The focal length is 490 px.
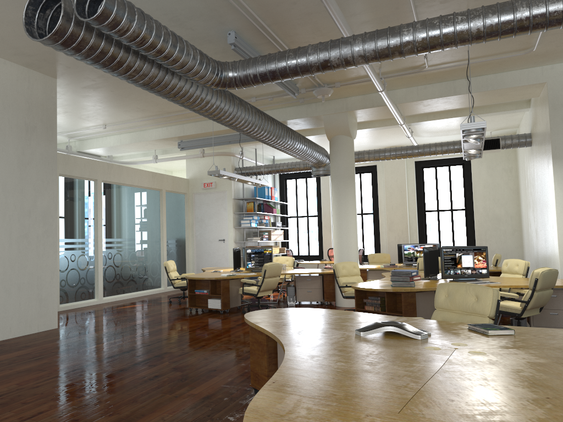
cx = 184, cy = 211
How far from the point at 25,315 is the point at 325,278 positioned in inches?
252

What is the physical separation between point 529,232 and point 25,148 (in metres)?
12.3

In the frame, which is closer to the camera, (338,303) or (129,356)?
(129,356)

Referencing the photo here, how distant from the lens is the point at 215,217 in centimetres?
1539

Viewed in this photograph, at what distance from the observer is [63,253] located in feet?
36.0

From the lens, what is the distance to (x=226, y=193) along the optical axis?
15238 mm

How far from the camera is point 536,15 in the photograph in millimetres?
4485

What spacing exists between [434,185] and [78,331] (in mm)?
19597

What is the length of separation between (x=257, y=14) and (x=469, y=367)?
5.15 metres

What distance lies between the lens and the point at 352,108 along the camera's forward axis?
403 inches

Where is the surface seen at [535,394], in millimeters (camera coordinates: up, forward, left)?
(-829, 2198, -1585)

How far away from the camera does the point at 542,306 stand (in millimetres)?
6698

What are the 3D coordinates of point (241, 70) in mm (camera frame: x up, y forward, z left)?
(1716, 5957, -696)

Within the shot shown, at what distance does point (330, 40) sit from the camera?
5.48 meters

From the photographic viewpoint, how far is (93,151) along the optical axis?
14.2 meters

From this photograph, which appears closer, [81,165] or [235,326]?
[235,326]

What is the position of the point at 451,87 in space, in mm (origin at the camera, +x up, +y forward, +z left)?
(2360, 9321, -5115)

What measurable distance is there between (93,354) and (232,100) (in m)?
4.20

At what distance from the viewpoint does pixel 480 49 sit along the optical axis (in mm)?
7786

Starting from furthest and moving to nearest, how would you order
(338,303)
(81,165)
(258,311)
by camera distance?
(81,165)
(338,303)
(258,311)

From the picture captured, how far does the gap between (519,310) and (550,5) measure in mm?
4006

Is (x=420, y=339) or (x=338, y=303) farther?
(x=338, y=303)

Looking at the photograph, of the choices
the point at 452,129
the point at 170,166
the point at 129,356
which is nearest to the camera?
the point at 129,356
